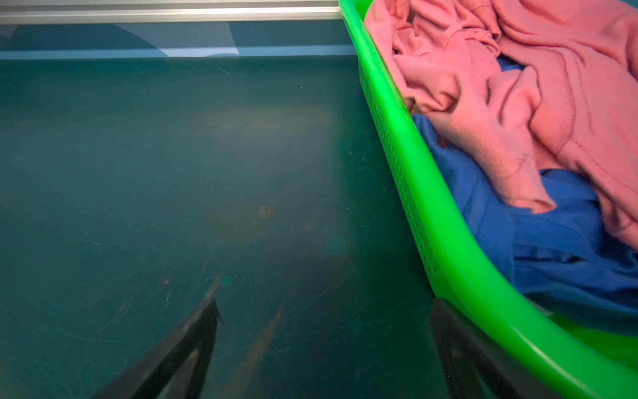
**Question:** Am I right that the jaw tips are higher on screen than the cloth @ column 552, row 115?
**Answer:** no

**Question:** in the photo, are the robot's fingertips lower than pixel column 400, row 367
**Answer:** no

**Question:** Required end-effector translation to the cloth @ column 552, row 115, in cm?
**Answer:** 14.9 centimeters right; 6.2 centimeters up; 8.2 centimeters forward

